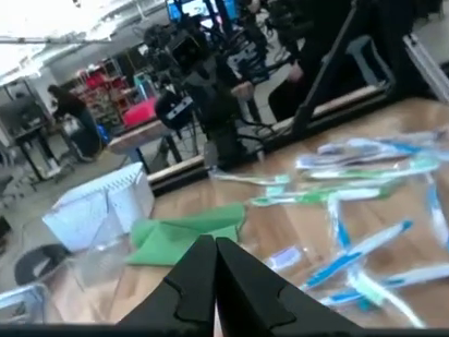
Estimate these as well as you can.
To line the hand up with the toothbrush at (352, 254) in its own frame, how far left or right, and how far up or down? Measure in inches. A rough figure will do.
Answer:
6 right, then 5 down
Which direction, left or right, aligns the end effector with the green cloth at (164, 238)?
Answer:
left
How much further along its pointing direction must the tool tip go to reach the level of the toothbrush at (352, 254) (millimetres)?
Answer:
221
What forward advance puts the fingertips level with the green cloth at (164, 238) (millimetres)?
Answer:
371
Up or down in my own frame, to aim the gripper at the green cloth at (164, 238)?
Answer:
down
